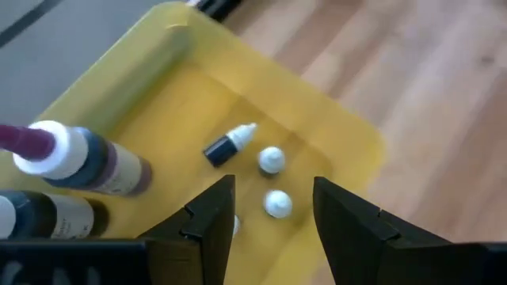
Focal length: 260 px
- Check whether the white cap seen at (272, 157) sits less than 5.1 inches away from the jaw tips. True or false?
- True
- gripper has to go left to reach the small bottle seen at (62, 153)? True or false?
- True
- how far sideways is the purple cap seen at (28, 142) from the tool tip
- 4.2 inches left
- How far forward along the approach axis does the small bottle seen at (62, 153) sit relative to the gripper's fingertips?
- Roughly 0.5 inches
